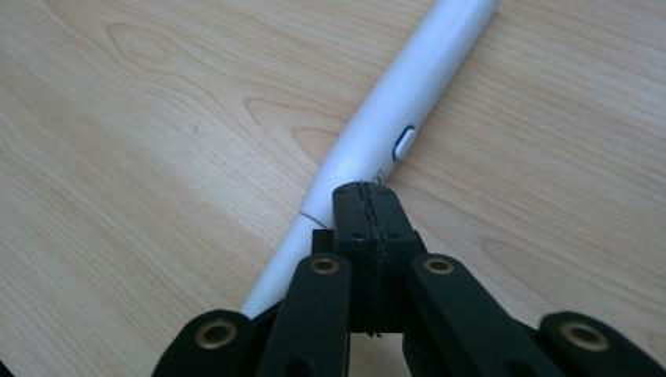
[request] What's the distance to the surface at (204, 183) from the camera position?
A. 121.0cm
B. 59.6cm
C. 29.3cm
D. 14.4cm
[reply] D. 14.4cm
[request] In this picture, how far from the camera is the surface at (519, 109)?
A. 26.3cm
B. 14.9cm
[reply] B. 14.9cm
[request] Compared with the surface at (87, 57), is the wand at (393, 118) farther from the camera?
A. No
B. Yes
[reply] A. No
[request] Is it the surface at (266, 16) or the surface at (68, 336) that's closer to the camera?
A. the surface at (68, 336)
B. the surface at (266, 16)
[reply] A. the surface at (68, 336)
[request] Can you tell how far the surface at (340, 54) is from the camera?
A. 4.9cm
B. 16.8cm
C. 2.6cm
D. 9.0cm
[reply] B. 16.8cm
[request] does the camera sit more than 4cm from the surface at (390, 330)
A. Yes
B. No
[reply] A. Yes
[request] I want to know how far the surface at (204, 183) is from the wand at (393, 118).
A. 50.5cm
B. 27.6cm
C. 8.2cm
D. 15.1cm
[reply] C. 8.2cm
